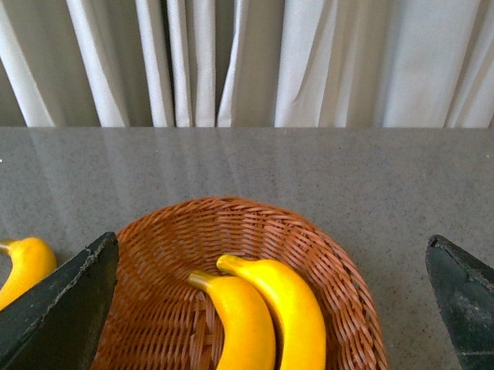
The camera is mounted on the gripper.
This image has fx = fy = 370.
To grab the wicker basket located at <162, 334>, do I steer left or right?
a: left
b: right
a
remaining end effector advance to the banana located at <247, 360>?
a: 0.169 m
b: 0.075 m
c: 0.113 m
b
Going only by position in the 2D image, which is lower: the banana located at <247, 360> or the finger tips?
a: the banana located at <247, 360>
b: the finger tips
a
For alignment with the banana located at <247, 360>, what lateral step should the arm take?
left 0.005 m
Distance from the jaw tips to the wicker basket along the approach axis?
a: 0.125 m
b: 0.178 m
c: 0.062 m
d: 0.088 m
a
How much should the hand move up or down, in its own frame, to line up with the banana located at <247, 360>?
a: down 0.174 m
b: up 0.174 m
a
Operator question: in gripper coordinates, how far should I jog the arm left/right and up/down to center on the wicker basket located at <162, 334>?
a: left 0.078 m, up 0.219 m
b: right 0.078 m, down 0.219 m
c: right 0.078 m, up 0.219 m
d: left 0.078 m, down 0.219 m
d
